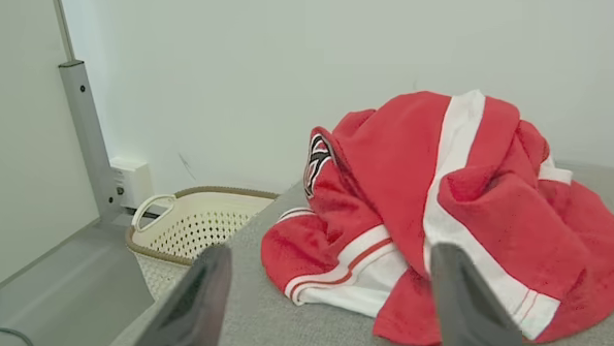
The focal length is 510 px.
In terms of depth, which comes first from the camera: the spot at pixel [188, 195] or the spot at pixel [417, 328]? The spot at pixel [417, 328] is in front.
In terms of depth, which comes first from the camera: the spot at pixel [368, 250] or the spot at pixel [225, 111]? The spot at pixel [368, 250] is in front.
In terms of depth, which comes first from the camera: the spot at pixel [292, 120] or the spot at pixel [405, 157]? The spot at pixel [405, 157] is in front.
Say the depth of the spot at pixel [31, 101]. Use centimetres. Depth: 82.0 cm.
